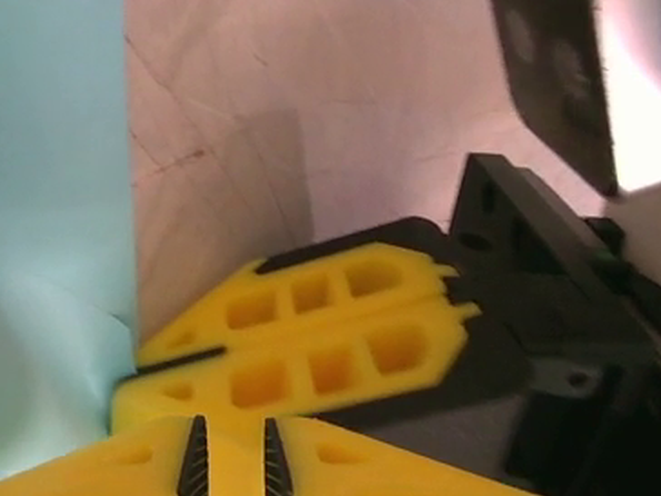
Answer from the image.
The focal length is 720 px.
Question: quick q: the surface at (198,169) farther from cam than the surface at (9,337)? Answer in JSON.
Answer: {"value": true}

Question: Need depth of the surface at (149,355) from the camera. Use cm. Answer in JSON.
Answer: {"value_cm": 13.4}

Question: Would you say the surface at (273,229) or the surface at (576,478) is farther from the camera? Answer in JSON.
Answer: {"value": "surface at (273,229)"}

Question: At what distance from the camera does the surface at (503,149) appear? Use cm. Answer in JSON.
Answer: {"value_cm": 26.1}

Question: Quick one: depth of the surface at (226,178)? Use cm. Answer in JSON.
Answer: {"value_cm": 14.3}

